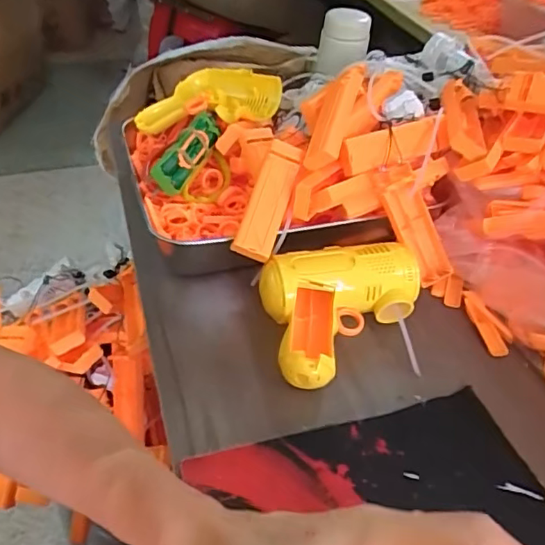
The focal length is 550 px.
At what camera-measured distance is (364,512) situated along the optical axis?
8.56 inches

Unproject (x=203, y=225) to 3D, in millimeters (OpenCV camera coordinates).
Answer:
(-64, -43, 510)

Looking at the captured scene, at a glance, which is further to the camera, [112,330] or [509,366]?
[112,330]

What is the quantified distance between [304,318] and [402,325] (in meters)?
0.089

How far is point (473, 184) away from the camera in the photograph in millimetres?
507

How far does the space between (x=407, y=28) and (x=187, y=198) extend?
0.902 metres

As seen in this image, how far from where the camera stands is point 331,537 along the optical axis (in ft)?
0.695

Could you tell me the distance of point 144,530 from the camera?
0.807ft

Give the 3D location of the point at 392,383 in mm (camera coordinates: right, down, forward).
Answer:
(95, 88, 434)

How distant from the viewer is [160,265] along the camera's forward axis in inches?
20.49

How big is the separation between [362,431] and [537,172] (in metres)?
0.281

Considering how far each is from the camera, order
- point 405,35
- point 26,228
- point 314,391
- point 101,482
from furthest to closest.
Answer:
point 26,228
point 405,35
point 314,391
point 101,482

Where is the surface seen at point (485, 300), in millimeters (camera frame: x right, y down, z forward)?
(191, 25, 495)

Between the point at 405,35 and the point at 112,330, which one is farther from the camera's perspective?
the point at 405,35

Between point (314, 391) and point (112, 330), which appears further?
point (112, 330)

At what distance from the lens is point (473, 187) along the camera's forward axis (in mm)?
509

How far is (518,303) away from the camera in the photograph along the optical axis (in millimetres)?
478

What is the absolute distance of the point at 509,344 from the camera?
47.1 centimetres

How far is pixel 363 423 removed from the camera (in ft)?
1.315

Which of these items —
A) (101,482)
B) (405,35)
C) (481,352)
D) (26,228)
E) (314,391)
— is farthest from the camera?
(26,228)

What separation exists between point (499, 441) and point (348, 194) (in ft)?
0.759

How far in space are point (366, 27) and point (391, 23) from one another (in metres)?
0.635

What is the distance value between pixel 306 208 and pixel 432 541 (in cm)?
30.7
